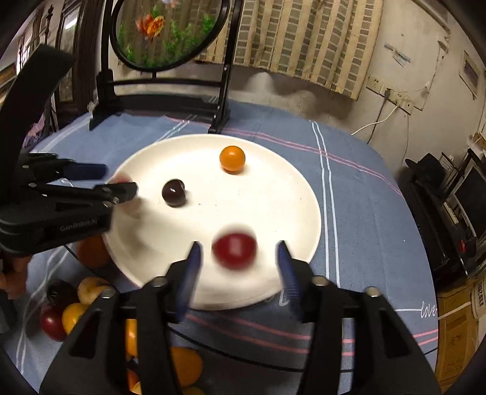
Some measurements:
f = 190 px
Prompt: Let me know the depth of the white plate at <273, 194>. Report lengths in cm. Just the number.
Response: 24.8

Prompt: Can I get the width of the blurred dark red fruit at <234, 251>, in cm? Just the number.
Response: 4.0

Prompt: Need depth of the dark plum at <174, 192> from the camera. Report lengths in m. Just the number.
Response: 0.202

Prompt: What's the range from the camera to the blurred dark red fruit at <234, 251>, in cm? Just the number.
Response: 15.1

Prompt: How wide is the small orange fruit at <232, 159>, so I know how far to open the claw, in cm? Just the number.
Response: 3.7

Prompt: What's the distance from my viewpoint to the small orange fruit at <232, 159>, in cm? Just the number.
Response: 25.5

